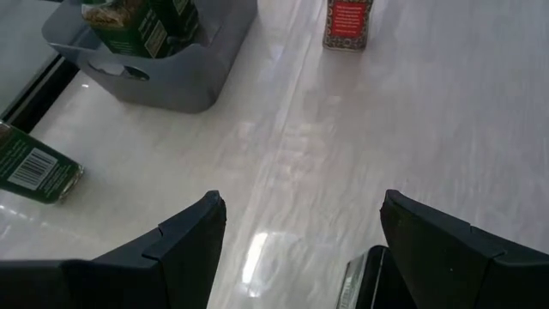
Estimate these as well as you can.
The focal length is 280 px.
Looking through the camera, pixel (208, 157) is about 25.9 cm away.
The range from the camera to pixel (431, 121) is 25.4 cm.
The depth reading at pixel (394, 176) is 23.4 cm.
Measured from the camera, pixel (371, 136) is 25.3 cm away.
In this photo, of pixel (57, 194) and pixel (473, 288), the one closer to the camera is pixel (473, 288).
